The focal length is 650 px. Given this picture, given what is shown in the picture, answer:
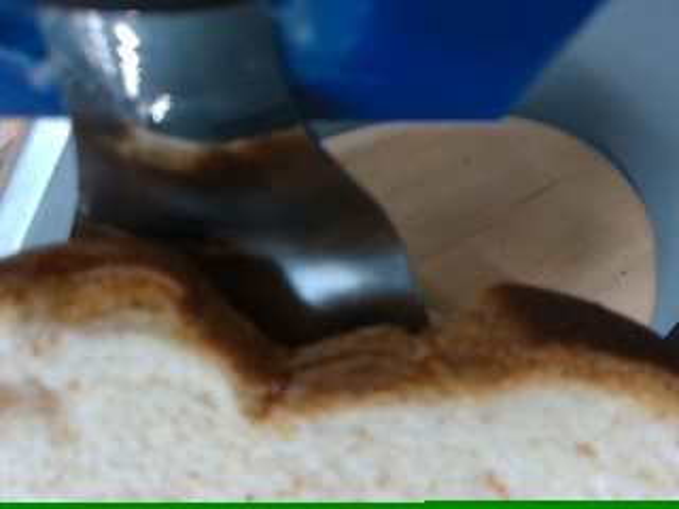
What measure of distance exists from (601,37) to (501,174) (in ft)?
0.137

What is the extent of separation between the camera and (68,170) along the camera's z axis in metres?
0.163

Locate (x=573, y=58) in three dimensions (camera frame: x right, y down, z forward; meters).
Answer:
(0.055, -0.047, 0.159)

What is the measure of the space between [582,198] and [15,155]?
0.142 metres

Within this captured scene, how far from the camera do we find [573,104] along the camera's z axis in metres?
0.164

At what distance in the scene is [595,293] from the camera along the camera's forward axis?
6.73 inches

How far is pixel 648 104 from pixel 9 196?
0.164 metres

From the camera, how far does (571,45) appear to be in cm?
15.8

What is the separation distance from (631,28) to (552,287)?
6.6 cm

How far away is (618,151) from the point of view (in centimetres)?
17.0

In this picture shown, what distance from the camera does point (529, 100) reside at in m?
0.163

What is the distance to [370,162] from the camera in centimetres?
15.0

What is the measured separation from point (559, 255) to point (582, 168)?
0.023 meters

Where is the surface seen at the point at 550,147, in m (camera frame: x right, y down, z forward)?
(0.047, -0.024, 0.153)

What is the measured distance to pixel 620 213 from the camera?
0.530 feet

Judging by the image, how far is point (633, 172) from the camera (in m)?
0.173

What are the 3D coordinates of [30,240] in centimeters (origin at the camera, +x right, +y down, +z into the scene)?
(-8.3, -0.3, 17.0)

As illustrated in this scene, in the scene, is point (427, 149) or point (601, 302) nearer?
point (427, 149)

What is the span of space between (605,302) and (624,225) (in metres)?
0.022

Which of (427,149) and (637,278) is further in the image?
(637,278)

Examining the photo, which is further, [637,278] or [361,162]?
[637,278]
